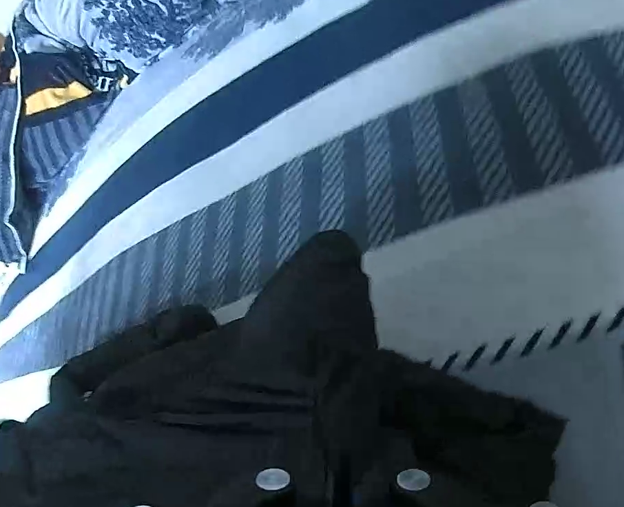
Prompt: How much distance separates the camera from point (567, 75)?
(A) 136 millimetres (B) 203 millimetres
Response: (B)

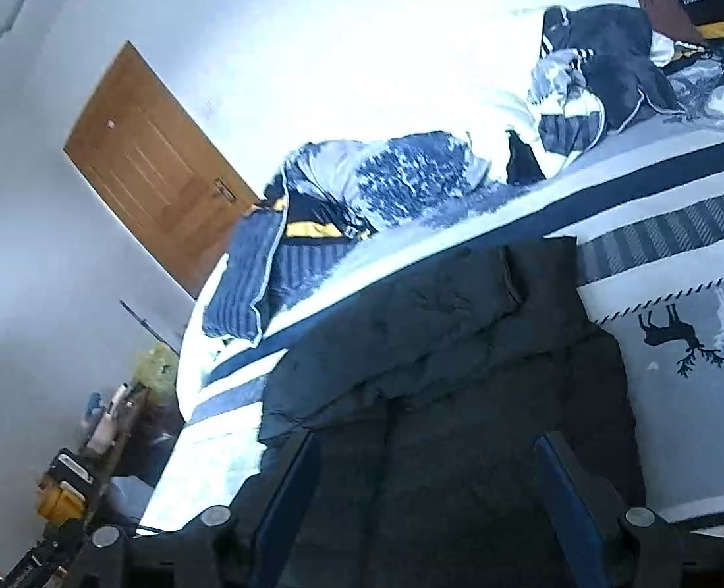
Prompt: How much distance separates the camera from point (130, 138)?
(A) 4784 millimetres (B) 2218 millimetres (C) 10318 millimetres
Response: (B)

